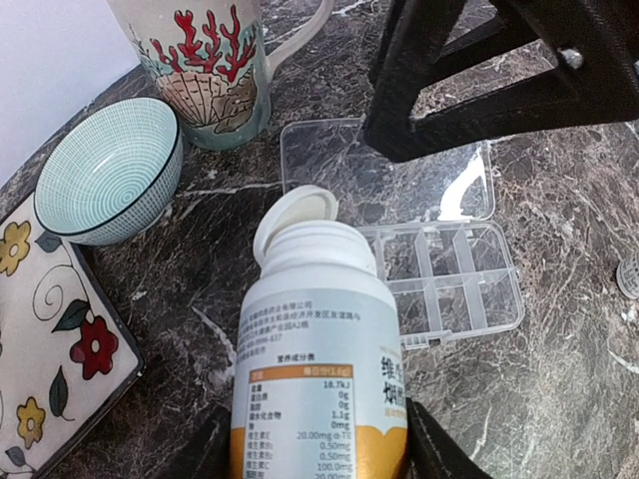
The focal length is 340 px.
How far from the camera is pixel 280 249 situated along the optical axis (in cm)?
10.3

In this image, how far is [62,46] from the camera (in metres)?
0.267

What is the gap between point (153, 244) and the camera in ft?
0.709

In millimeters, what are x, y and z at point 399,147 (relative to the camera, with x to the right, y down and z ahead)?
(26, -28, 97)

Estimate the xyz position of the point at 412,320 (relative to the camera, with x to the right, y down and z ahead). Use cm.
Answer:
(5.6, 4.4, 17.9)

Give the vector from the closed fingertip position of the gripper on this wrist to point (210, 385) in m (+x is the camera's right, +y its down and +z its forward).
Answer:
(-0.058, 0.025, 0.079)

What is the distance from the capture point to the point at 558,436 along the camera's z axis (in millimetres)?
137

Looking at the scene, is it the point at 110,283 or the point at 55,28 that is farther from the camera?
the point at 55,28

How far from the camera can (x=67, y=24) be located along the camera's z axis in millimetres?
256

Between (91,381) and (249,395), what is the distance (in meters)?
0.150

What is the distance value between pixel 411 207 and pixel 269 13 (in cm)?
32.3

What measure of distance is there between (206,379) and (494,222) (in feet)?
0.664

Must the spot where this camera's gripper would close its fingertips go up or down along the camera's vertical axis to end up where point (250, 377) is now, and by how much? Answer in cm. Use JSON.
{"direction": "up", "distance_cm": 2.1}

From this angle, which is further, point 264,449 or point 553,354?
point 553,354

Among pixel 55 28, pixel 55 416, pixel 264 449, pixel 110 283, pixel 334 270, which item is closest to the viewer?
pixel 264 449

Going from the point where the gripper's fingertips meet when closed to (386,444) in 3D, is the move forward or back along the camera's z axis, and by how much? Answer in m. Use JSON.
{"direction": "back", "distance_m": 0.027}

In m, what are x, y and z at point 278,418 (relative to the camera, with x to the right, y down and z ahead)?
(-0.007, 0.038, 0.067)

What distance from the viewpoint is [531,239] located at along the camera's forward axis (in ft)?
0.643

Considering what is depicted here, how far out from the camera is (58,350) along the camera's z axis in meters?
0.174

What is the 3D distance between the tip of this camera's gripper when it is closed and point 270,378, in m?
0.032

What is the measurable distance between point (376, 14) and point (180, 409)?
434mm

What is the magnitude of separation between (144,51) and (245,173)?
0.110 metres

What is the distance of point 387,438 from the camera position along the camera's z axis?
0.067 m

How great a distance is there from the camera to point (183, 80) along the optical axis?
18.3 centimetres

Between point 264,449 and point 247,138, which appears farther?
point 247,138

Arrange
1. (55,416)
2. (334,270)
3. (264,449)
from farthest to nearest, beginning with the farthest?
(55,416) → (334,270) → (264,449)

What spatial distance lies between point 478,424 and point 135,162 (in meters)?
0.283
